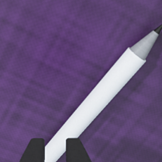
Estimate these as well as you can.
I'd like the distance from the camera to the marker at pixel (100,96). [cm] 15.7 centimeters.
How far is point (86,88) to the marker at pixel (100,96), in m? Close to 0.013 meters.
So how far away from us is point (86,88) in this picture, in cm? Close to 16.7 centimeters.
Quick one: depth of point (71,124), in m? Maybe 0.166 meters.
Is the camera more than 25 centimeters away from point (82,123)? No
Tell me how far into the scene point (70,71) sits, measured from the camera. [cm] That's 16.0 centimeters.
